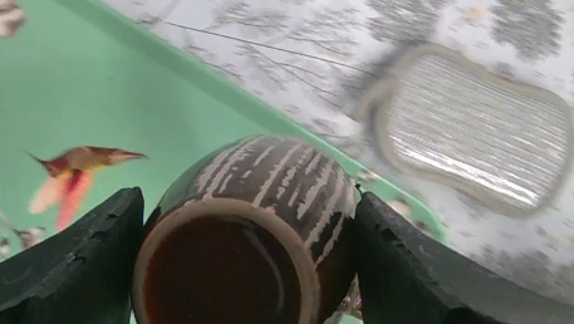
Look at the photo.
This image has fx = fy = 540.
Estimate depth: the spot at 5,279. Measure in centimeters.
8.3 centimeters
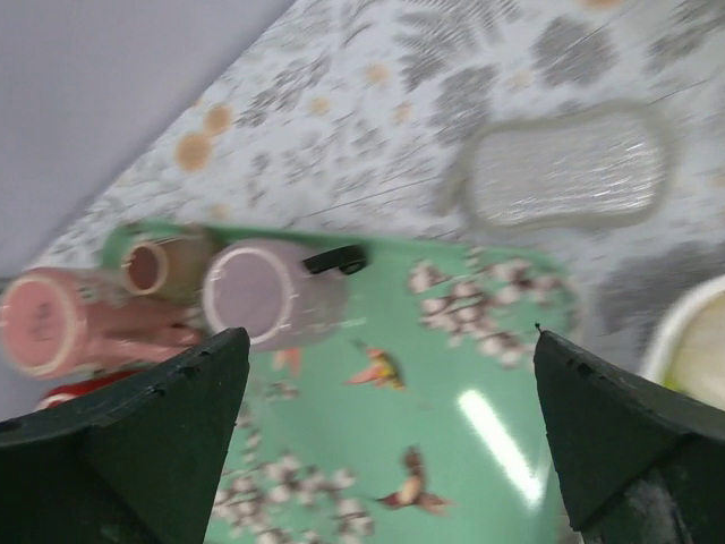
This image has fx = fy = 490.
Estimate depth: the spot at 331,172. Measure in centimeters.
43.5 centimeters
